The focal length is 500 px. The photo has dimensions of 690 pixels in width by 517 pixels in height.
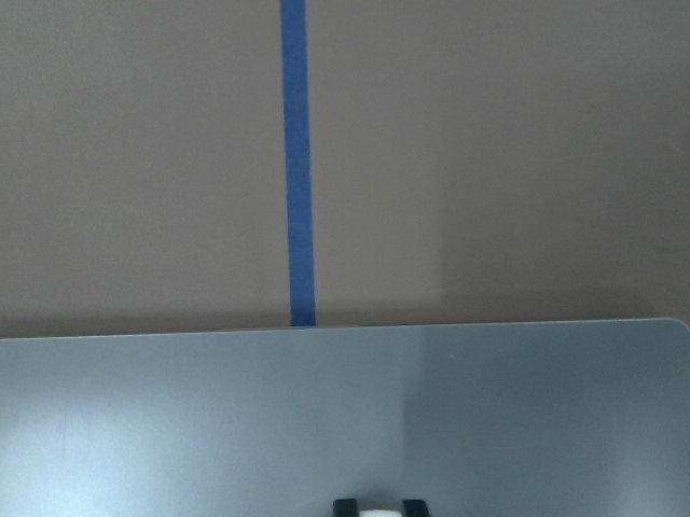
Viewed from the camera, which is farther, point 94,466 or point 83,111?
point 83,111

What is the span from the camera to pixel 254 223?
20.8cm

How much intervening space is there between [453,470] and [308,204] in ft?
0.389

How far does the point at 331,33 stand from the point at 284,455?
16.9 centimetres

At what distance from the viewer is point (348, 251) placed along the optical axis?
0.207 m

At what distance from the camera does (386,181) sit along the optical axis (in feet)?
0.680

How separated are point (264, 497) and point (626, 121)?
0.208 m

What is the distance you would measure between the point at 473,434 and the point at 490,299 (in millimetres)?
54

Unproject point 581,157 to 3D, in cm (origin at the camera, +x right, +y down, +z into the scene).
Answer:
(9.8, -4.3, 20.6)

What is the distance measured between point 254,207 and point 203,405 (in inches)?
3.19

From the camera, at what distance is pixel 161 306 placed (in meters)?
0.208

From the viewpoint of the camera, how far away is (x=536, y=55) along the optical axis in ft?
0.675

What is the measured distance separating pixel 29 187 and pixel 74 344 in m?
0.070

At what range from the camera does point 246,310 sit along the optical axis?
8.16 inches

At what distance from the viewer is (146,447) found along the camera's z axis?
0.618 ft

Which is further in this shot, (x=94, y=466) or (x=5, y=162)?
(x=5, y=162)

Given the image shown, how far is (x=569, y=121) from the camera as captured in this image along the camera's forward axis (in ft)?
0.677

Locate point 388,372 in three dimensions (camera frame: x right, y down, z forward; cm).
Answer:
(1.7, 4.3, 19.3)

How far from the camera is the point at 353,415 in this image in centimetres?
19.1

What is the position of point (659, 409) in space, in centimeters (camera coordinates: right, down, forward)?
(12.1, 5.8, 19.3)
